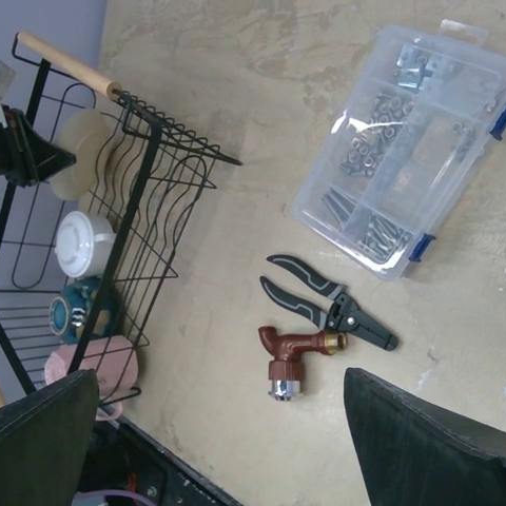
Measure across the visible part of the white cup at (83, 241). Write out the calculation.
Real span ≈ 10.0 cm
Opposite edges: (73, 276), (91, 215)
Span in pixels = √((91 − 73)² + (276 − 215)²) = 64 px
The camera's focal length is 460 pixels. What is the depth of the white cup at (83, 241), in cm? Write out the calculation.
Depth = focal length × real span ÷ span in pixels = 460 × 10.0 ÷ 64 = 71.9 cm
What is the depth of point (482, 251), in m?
0.395
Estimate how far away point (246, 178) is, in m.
0.583
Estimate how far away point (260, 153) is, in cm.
56.8
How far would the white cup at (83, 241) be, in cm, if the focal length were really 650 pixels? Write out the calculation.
Depth = focal length × real span ÷ span in pixels = 650 × 10.0 ÷ 64 = 101.6 cm
